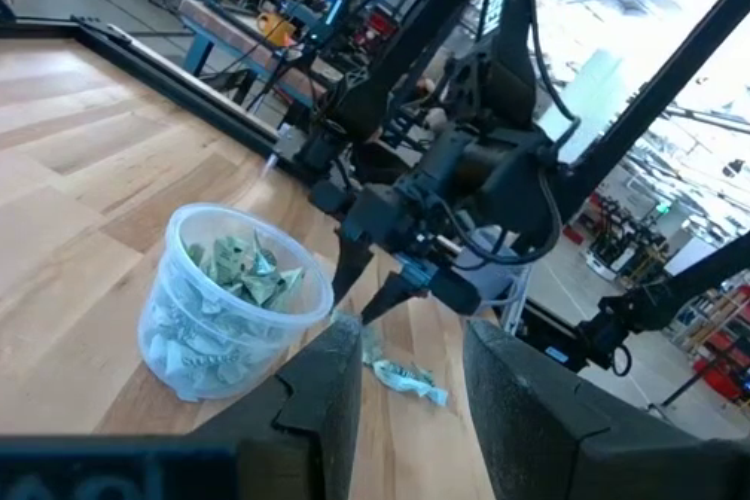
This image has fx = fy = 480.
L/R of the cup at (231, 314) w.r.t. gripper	left
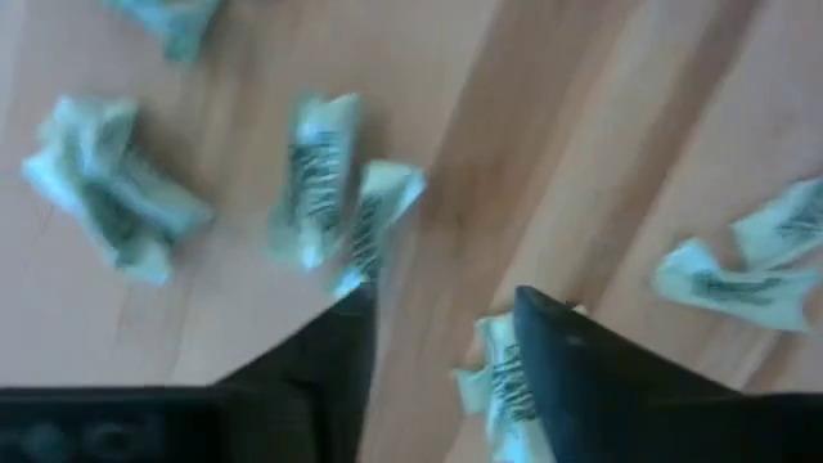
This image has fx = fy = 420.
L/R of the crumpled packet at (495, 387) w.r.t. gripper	right
